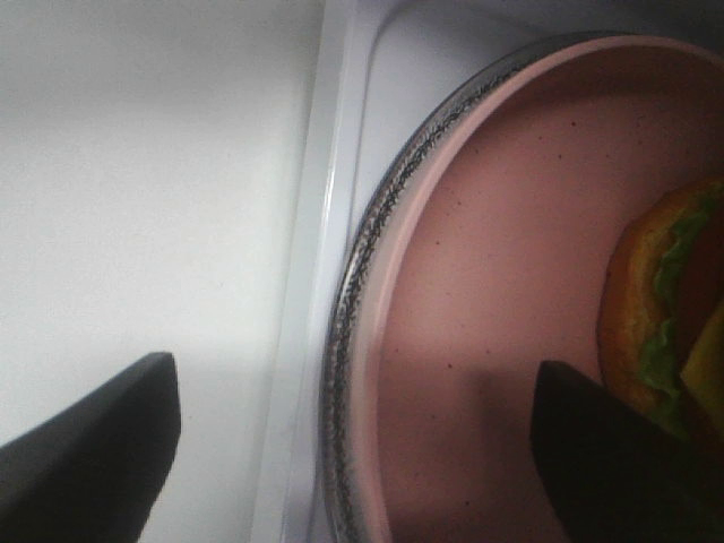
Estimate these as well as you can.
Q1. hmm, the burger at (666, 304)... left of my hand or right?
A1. right

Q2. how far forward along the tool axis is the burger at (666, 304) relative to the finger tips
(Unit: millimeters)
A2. 49

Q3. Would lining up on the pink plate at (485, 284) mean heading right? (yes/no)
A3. Yes.

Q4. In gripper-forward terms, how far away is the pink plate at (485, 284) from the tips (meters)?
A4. 0.058

